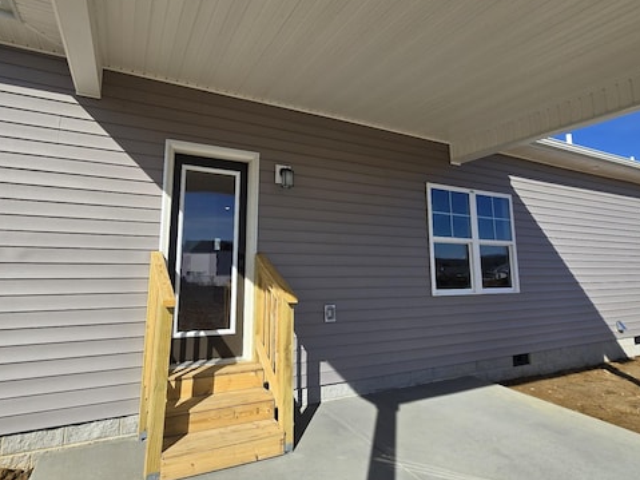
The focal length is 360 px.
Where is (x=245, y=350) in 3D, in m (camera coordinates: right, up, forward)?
(-0.71, -1.01, 3.38)

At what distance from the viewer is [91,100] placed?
9.06ft

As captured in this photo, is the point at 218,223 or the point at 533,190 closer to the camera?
the point at 218,223

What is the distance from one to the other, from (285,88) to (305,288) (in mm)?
1953

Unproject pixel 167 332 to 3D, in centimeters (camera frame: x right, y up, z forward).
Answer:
(-95, -56, 220)

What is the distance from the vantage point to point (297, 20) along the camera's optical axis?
7.79 feet

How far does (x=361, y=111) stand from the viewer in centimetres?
395

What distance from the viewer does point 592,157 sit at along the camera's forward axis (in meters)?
6.25

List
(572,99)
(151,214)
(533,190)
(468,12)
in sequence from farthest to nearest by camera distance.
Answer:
1. (533,190)
2. (572,99)
3. (151,214)
4. (468,12)

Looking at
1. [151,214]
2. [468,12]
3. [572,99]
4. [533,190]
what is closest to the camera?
[468,12]

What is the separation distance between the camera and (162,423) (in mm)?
2216

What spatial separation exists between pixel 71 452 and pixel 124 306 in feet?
3.41

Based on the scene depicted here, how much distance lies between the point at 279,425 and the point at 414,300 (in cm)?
234

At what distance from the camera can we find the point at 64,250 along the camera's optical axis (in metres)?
2.62

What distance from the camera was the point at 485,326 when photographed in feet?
16.8

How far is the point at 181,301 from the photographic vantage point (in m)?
3.16

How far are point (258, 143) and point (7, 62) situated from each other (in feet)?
6.91

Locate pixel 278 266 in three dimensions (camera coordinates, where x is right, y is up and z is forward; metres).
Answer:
(-0.43, -0.25, 3.58)

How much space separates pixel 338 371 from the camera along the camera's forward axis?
3863 millimetres

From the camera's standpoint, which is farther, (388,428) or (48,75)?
(388,428)

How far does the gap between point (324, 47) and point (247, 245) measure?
72.8 inches

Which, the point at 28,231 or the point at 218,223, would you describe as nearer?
the point at 28,231

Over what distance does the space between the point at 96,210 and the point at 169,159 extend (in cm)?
73
